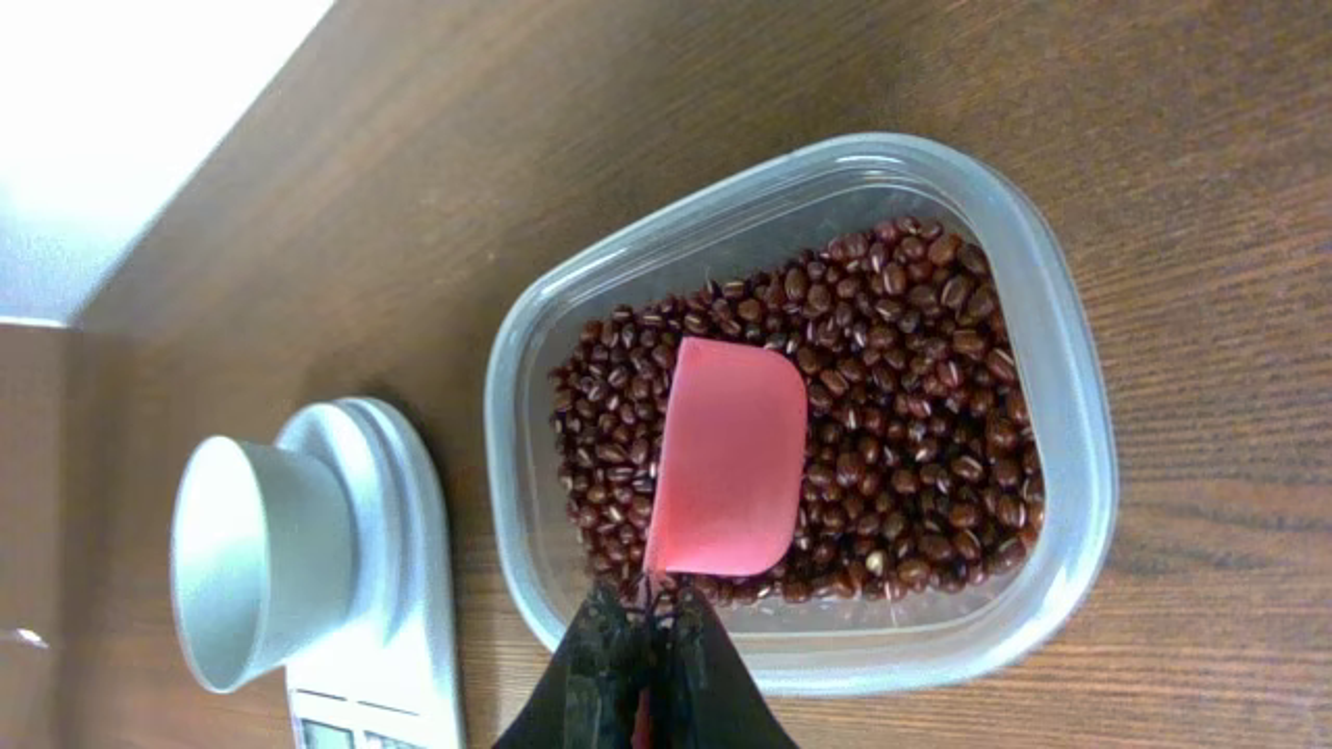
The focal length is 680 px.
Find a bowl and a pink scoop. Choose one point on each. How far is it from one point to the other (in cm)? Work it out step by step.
Bowl: pixel (829, 648), depth ≈ 14.5 cm
Pink scoop: pixel (733, 446), depth ≈ 10.7 cm
Gap across the image ≈ 5.4 cm
Depth gap = 14.5 - 10.7 = 3.8 cm
Total distance = √(gap across the image² + depth gap²) = √(5.4² + 3.8²) = 6.6 cm
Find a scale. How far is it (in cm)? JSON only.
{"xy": [371, 677], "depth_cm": 34.5}
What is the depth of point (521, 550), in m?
0.204
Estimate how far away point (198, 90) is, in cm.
54.4
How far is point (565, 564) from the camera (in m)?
0.209
